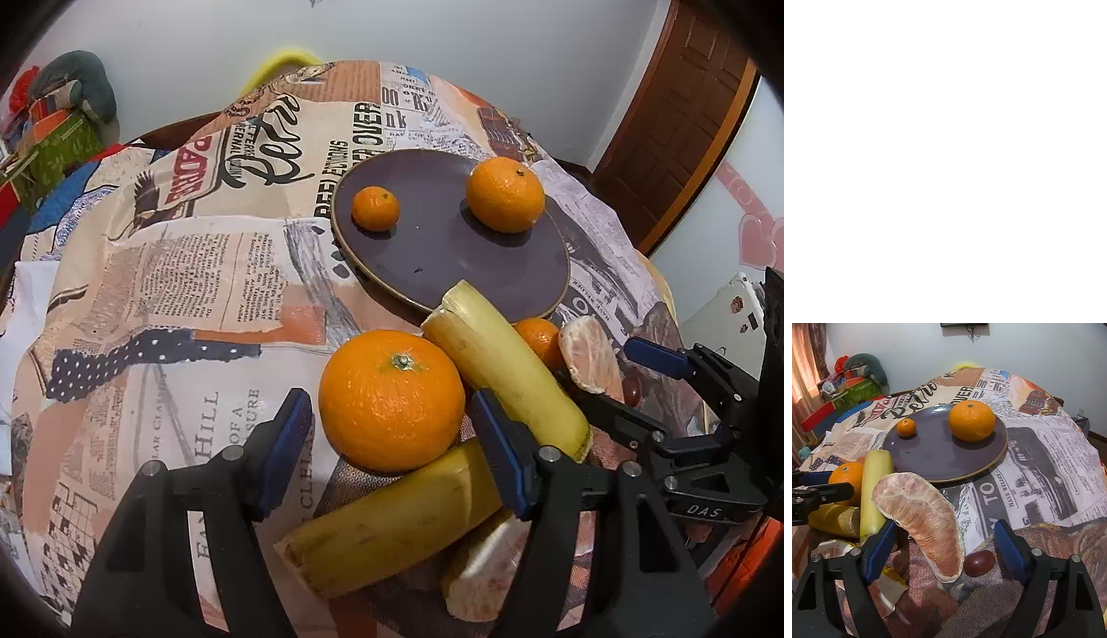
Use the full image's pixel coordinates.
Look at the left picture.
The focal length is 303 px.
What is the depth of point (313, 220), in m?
0.201
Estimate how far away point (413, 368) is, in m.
0.115
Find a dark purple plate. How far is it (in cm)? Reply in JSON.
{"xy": [442, 266], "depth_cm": 20.7}
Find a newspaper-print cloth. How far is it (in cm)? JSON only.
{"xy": [197, 294], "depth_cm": 15.5}
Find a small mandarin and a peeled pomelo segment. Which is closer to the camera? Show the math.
Small mandarin: at (375, 209), depth ≈ 19.1 cm
Peeled pomelo segment: at (586, 356), depth ≈ 11.8 cm
Depths: 11.8 < 19.1
Closer: peeled pomelo segment
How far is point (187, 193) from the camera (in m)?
0.205
